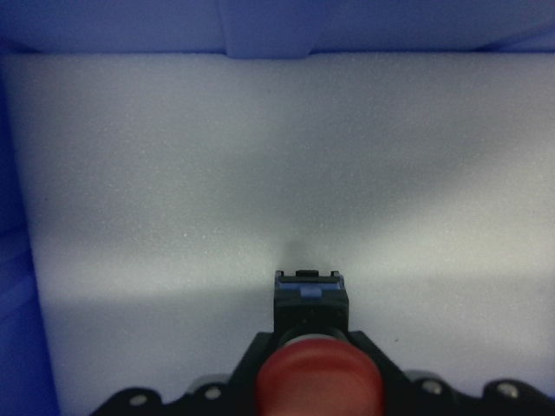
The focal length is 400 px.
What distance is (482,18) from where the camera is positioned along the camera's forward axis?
137 millimetres

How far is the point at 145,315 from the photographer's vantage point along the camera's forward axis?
19.4cm

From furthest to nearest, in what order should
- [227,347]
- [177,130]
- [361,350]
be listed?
[227,347] > [177,130] > [361,350]

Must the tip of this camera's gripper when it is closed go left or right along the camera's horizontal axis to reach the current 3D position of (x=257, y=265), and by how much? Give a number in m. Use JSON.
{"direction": "left", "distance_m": 0.023}

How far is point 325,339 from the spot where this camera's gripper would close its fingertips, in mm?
37

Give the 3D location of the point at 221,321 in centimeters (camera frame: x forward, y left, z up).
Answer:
(19.8, 3.0, -5.7)

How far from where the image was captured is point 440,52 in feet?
0.596

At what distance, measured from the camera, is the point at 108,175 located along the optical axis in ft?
0.595

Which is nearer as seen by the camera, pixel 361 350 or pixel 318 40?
pixel 361 350

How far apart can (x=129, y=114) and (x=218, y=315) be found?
0.337 ft

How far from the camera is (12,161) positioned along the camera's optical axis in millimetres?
175

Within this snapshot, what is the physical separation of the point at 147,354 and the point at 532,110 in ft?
0.718

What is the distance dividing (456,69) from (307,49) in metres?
0.072

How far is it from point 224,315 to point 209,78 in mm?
112

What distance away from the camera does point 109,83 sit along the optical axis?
0.572ft

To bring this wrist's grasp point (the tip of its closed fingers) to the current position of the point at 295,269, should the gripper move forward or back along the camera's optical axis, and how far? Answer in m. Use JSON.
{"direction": "forward", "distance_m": 0.035}

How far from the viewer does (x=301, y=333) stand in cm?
14.7

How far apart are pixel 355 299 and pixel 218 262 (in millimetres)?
70

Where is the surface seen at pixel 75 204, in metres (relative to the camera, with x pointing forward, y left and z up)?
(0.182, 0.094, 0.001)

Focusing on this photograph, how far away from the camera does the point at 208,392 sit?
110mm

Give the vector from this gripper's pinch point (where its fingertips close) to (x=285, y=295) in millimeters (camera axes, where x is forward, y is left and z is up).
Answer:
(-1, 10, 24)

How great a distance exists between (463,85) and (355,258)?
9.5 centimetres

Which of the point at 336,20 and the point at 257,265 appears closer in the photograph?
the point at 336,20

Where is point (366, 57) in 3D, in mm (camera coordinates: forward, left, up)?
(180, -38, 66)

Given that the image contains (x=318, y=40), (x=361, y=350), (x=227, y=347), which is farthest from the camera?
(x=227, y=347)

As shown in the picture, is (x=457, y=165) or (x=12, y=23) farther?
(x=457, y=165)

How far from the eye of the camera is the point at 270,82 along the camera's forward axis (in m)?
0.179
